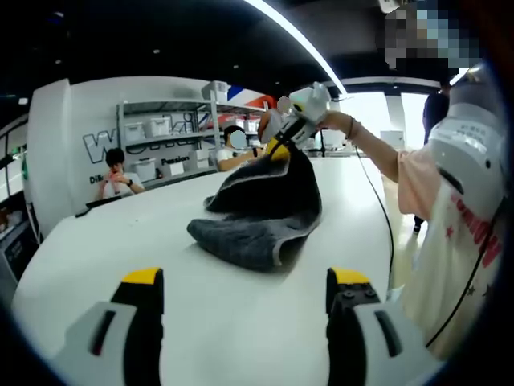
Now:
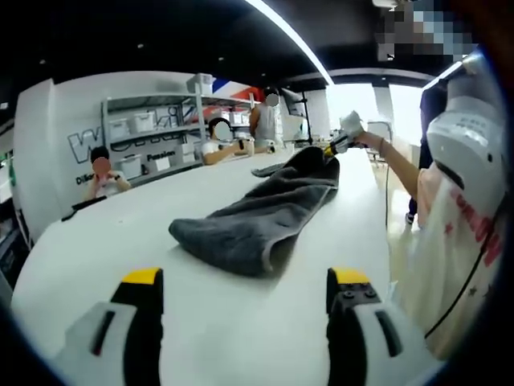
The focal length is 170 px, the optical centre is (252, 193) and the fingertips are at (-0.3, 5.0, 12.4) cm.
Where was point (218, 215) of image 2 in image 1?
[233, 217]
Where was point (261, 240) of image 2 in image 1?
[272, 239]
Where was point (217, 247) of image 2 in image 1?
[231, 244]
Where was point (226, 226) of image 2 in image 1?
[240, 226]
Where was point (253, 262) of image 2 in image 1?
[264, 258]
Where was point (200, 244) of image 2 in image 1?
[217, 241]
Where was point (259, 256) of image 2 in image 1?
[270, 252]
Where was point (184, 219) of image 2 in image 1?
[202, 220]
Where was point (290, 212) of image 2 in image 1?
[299, 216]
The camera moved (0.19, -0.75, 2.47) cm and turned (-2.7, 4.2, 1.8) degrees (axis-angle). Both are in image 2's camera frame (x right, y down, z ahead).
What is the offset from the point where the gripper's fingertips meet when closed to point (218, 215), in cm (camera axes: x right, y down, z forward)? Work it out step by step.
In image 1: (233, 217)
Lens distortion: small
Corrected for the turn = (233, 217) rotated by (2.7, -4.2, -1.8) degrees = (221, 210)
Parallax in y = 210 − 215 = -5 px, too small to triangulate
Estimated depth ≈ 34.4 cm
Right of the camera ≈ -7.1 cm
Down from the camera ≈ 4.5 cm
From the fingertips = (right, down, depth) − fingertips = (-7.1, 4.5, 34.4) − (-0.3, 5.0, 12.4) = (-6.8, -0.5, 22.0) cm
Would the fingertips close on that exact spot? no
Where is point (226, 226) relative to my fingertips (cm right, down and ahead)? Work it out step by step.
In image 1: (240, 226)
Lens distortion: small
Corrected for the turn = (240, 226) rotated by (2.7, -4.2, -1.8) degrees = (228, 219)
Parallax in y = 219 − 226 = -7 px, too small to triangulate
Estimated depth ≈ 25.7 cm
Right of the camera ≈ -4.1 cm
Down from the camera ≈ 5.1 cm
From the fingertips = (right, down, depth) − fingertips = (-4.1, 5.1, 25.7) − (-0.3, 5.0, 12.4) = (-3.8, 0.1, 13.3) cm
Would the fingertips close on that exact spot? no
